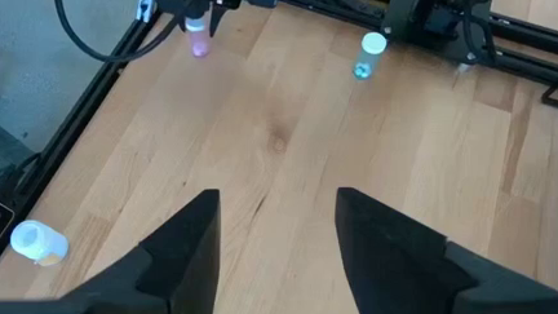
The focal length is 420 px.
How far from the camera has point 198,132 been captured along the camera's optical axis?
0.50 m

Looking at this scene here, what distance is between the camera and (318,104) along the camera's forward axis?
1.716 ft

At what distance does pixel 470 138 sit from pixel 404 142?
79 millimetres

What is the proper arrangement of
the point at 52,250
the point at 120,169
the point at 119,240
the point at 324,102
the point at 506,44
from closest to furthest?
the point at 52,250, the point at 119,240, the point at 120,169, the point at 324,102, the point at 506,44

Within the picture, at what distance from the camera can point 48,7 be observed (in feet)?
5.36

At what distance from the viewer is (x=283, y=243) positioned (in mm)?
452

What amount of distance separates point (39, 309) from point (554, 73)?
63.5 centimetres

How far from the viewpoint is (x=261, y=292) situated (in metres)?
0.43

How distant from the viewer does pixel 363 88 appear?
0.54 m

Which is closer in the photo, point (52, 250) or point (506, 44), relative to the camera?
point (52, 250)

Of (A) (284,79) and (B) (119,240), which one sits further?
(A) (284,79)

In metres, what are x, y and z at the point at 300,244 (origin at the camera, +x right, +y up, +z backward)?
(0.021, -0.093, -0.452)

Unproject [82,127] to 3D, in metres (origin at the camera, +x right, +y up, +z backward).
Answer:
(-0.246, 0.037, -0.498)

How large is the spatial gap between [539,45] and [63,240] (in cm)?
62.7

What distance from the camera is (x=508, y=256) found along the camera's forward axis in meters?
0.46

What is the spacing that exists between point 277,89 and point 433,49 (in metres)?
0.20

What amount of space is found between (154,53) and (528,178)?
482 mm

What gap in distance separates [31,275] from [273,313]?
0.844 feet

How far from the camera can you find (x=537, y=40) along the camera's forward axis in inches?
21.79

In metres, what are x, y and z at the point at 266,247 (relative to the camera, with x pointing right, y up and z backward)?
(-0.014, -0.096, -0.450)

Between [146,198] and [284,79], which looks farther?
[284,79]

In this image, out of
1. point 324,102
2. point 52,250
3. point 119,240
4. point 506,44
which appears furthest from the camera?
point 506,44

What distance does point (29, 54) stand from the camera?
153.1cm
